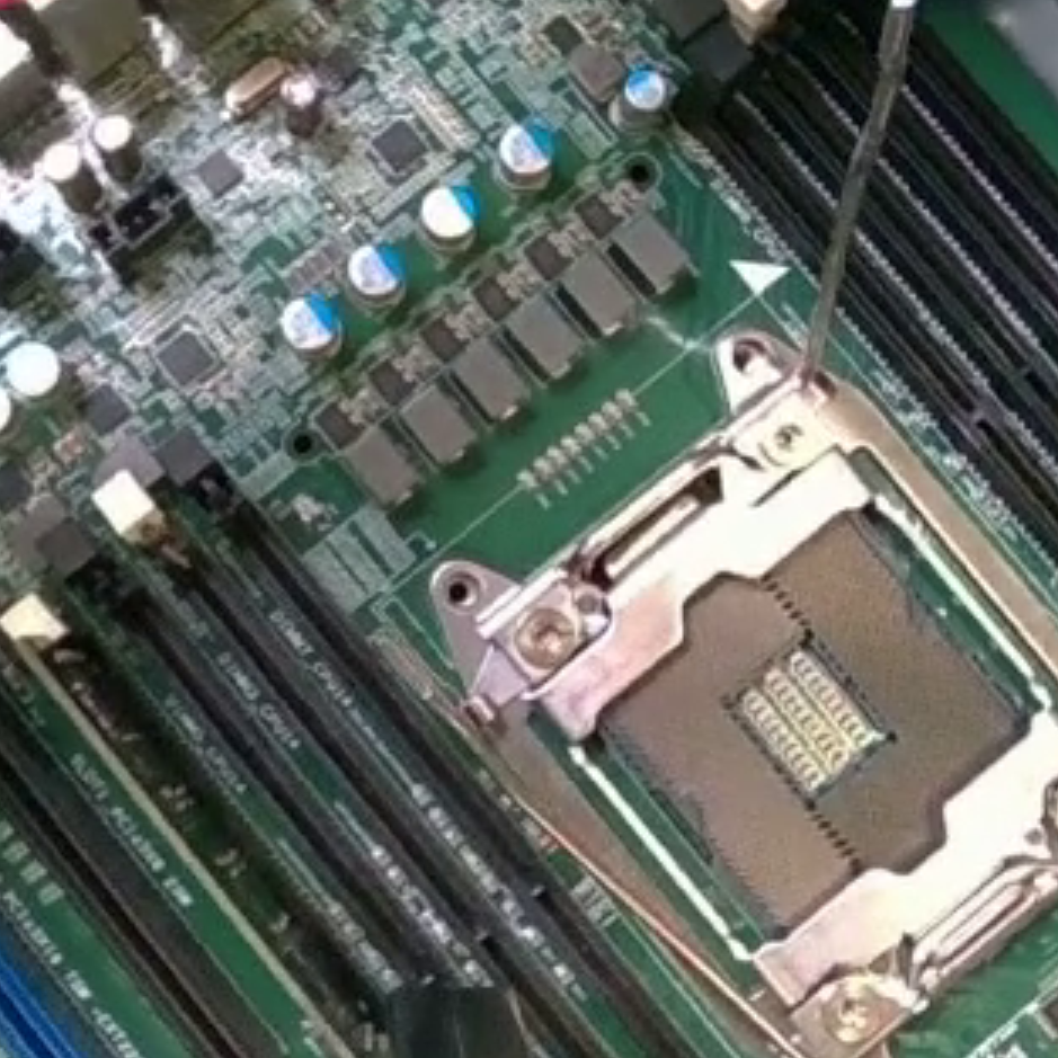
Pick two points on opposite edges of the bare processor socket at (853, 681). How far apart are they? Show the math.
True size ≈ 7.8 cm
Opposite edges: (607, 884), (1006, 556)
Size in pixels = √((1006 − 607)² + (884 − 556)²) = 517 px
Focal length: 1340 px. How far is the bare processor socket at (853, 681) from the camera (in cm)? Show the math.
Depth = focal length × true size ÷ size in pixels = 1340 × 7.8 ÷ 517 = 20.2 cm
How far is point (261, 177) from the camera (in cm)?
20.7
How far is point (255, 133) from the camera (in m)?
0.207
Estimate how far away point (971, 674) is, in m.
0.198
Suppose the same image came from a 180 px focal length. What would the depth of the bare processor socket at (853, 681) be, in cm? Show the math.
Depth = focal length × true size ÷ size in pixels = 180 × 7.8 ÷ 517 = 2.7 cm
